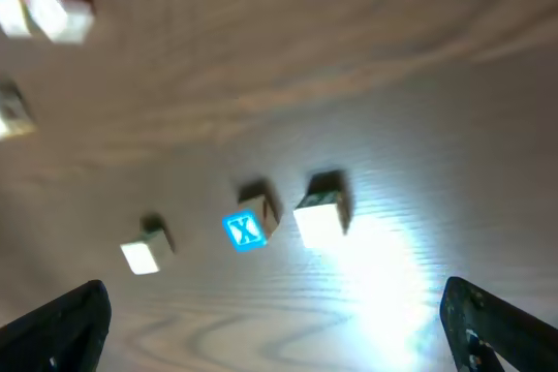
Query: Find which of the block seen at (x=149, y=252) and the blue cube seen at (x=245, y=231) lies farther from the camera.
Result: The block.
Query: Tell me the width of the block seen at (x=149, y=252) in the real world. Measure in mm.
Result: 44 millimeters.
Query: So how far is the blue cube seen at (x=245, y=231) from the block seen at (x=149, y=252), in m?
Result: 0.112 meters.
